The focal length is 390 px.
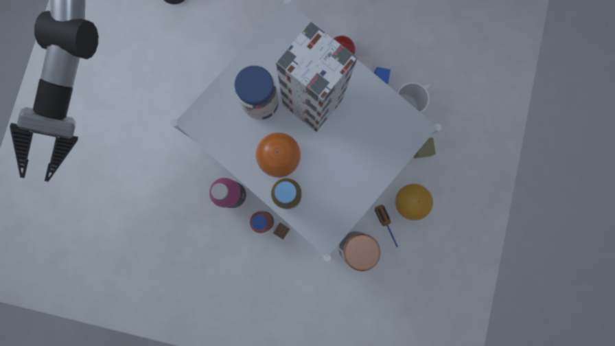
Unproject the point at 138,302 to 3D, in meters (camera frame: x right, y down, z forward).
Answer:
(-0.369, 0.284, 0.862)

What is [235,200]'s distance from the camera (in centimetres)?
77.9

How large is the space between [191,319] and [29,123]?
51.2 cm

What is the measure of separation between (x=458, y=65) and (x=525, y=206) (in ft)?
3.351

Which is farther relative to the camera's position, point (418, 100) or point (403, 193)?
point (418, 100)

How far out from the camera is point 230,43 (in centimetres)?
92.5

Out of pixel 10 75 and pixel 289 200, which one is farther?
pixel 10 75

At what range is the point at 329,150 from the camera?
69.3cm

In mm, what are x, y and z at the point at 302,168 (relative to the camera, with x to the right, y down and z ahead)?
(-9, -8, 689)

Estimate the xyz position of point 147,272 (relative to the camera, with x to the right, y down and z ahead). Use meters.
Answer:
(-0.354, 0.219, 0.869)

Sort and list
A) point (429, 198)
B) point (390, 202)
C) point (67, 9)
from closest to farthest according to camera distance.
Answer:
point (67, 9), point (429, 198), point (390, 202)

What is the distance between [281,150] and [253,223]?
22.1cm

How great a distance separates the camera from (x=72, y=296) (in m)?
0.861

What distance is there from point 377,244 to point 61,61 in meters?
0.611

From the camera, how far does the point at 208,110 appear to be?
0.696 m

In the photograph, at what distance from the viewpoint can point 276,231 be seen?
34.17 inches

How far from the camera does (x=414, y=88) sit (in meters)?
0.868

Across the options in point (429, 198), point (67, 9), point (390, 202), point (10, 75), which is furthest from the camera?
point (10, 75)

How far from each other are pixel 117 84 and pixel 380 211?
0.668 meters

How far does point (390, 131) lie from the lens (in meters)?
0.698

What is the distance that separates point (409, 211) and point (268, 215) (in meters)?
0.296

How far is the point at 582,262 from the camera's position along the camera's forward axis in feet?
5.431

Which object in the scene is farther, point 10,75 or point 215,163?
point 10,75
